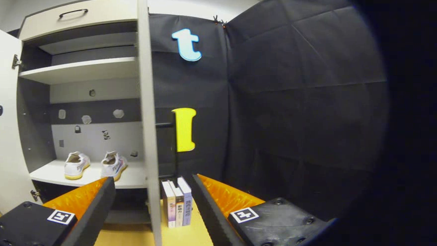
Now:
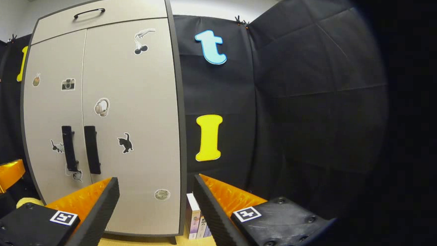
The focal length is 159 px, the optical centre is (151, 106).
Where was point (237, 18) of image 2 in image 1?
[215, 18]
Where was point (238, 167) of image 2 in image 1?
[213, 159]
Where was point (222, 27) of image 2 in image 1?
[199, 26]
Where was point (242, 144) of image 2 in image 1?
[216, 137]
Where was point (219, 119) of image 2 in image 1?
[193, 112]
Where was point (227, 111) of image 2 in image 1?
[200, 104]
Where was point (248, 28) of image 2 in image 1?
[224, 27]
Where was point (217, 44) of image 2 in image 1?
[193, 42]
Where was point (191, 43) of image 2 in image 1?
[168, 41]
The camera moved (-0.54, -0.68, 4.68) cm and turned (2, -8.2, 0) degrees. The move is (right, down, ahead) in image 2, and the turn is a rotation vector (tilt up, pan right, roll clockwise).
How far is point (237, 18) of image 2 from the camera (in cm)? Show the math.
In image 1: (215, 18)
Lens distortion: too large to triangulate
Depth ~ 93.8 cm
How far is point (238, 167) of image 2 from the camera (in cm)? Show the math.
In image 1: (213, 159)
Lens distortion: too large to triangulate
Depth ~ 85.9 cm
